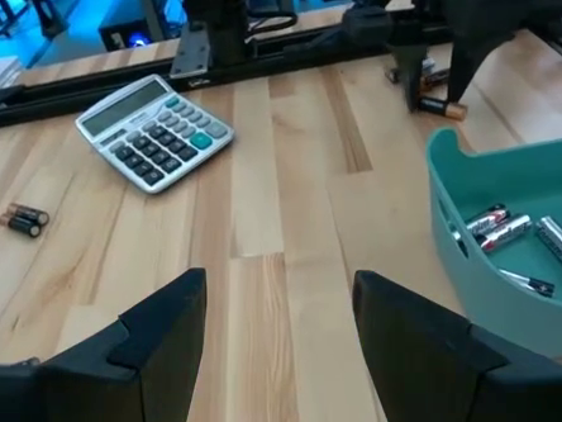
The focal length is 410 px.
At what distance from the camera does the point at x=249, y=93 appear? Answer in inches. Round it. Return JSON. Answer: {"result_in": 21}
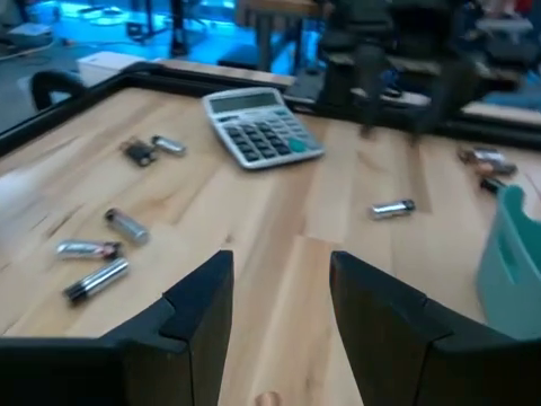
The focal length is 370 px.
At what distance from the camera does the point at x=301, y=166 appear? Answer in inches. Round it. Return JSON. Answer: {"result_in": 18}
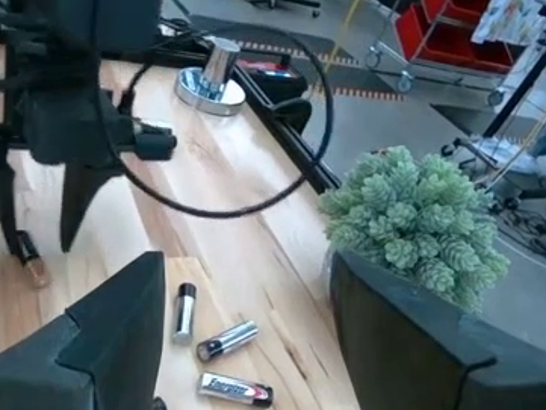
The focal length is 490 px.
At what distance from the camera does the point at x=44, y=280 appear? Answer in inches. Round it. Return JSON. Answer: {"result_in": 13}
